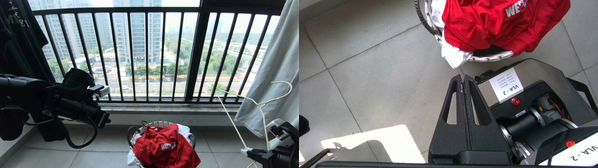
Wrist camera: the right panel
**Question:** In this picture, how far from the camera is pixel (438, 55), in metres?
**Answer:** 0.763 m or so.

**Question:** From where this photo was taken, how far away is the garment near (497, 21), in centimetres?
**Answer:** Maybe 39.6 cm.

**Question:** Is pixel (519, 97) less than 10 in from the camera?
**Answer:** No.

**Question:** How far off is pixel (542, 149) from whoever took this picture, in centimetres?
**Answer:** It's about 38.2 cm away.

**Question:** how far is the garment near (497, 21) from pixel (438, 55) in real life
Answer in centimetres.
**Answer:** I'd say 40.8 cm.

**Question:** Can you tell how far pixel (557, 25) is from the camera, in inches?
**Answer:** The camera is 30.9 in from pixel (557, 25).

